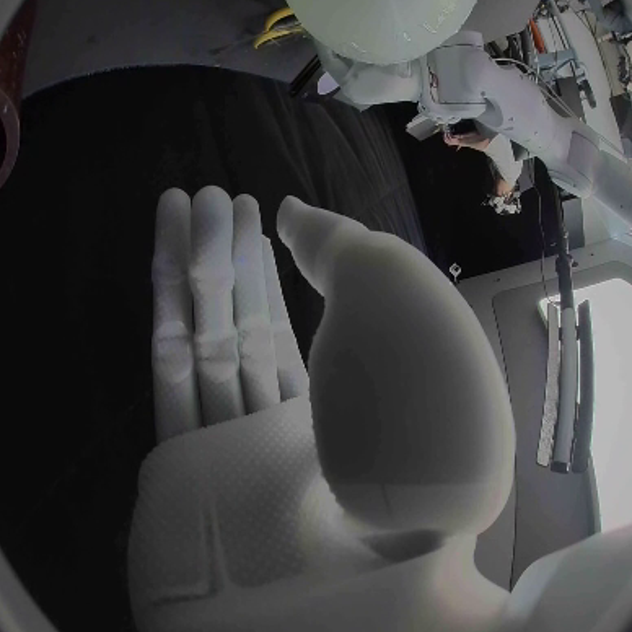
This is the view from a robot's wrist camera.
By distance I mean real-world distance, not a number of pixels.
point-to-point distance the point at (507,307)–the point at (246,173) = 94.7 inches
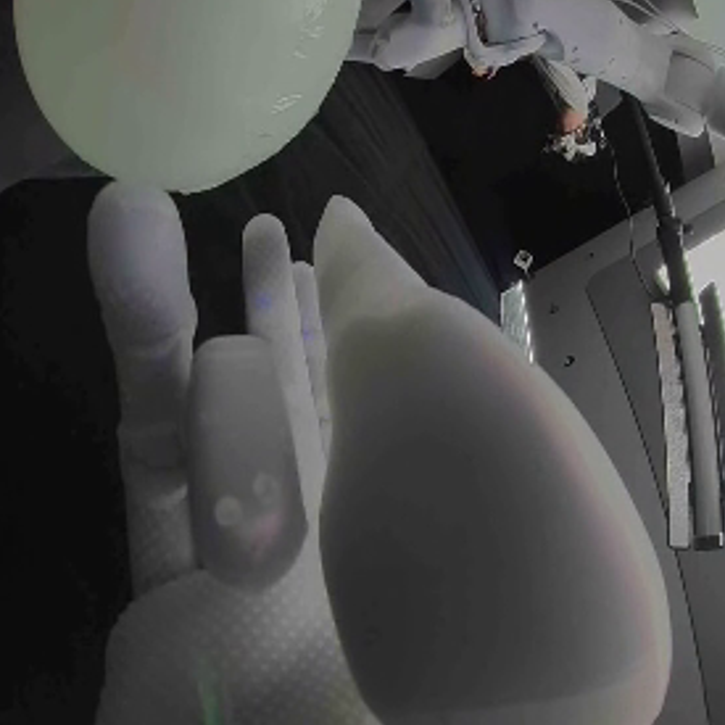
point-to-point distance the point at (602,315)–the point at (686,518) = 73.8 inches
